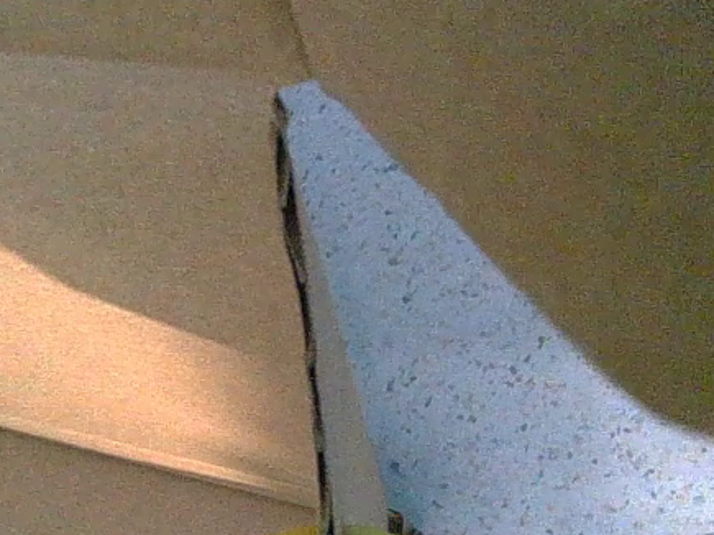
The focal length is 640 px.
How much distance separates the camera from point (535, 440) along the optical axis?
0.24 m

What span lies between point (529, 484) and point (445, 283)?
0.09 metres

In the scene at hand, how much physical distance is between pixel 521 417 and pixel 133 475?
157 mm

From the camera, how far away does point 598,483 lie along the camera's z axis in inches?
9.06

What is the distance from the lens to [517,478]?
0.770 ft

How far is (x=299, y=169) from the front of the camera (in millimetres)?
294

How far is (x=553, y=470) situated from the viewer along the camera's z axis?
0.767 ft

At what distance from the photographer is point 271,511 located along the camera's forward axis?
0.24 m

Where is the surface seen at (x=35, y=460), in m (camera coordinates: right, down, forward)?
(-0.139, 0.083, 0.264)

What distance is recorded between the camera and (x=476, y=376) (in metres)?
0.25

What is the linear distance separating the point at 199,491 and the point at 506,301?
144 mm

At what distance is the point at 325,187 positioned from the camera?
0.29 m

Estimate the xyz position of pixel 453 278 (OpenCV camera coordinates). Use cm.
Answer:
(3.9, 0.5, 26.6)

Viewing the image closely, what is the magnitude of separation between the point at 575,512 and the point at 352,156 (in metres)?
0.17

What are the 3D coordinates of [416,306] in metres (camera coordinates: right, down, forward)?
(0.024, 0.016, 0.264)

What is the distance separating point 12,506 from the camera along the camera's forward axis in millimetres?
259

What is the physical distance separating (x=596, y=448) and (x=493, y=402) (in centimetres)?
4.0
